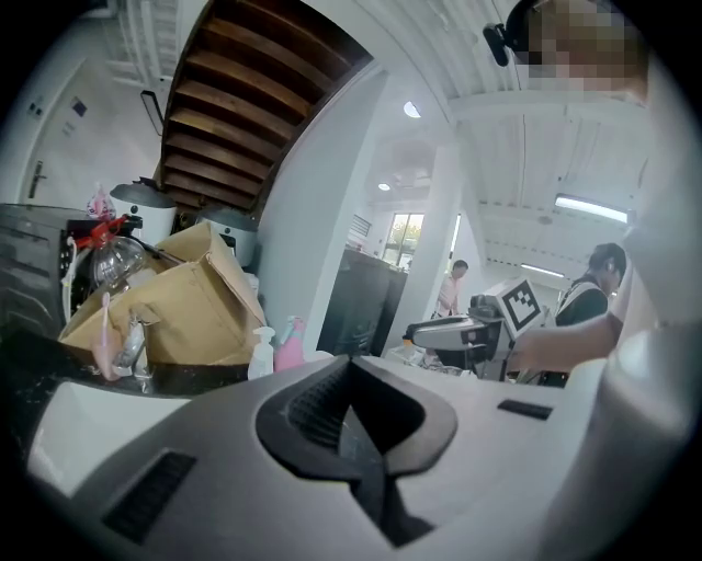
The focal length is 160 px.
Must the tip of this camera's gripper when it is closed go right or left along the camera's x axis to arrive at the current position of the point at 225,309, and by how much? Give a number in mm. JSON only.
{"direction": "left", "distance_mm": 312}

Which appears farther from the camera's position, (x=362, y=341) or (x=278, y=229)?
(x=278, y=229)

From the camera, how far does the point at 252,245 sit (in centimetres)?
132.4

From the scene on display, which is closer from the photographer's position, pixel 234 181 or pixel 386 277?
pixel 386 277

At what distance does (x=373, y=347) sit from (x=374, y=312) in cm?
36.7

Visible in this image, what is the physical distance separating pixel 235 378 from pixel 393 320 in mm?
1439

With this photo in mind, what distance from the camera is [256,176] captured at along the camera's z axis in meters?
1.59

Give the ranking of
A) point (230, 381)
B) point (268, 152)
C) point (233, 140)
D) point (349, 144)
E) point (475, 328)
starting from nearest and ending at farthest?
point (475, 328) → point (230, 381) → point (349, 144) → point (233, 140) → point (268, 152)

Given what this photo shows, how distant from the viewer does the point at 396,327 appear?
1403mm

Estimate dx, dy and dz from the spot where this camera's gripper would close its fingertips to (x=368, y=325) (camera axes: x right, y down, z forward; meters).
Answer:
(0.135, 0.328, 1.123)

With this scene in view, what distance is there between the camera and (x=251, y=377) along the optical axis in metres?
0.35

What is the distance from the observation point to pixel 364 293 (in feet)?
3.74

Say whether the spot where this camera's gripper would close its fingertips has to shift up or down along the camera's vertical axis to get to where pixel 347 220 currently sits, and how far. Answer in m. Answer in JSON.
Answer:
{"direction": "up", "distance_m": 0.336}

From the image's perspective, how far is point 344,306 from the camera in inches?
41.33

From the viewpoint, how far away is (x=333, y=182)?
868 mm

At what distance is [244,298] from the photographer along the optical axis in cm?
36.7

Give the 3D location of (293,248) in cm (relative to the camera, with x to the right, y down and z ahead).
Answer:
(-38.1, -19.4, 108.6)

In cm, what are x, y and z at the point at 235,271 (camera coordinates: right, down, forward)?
(-36.7, -1.7, 47.1)

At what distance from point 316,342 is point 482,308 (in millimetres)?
819

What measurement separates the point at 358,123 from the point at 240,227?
3.756ft

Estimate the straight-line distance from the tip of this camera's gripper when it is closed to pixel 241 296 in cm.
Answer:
36.8

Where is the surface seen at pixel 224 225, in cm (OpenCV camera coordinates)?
(-94.8, -39.0, 105.0)

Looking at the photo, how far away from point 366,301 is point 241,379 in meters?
0.93

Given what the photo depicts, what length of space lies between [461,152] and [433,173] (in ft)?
1.28

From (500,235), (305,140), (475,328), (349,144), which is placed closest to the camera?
(475,328)

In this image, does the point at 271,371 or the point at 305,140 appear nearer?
the point at 271,371

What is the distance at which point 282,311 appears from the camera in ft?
3.45
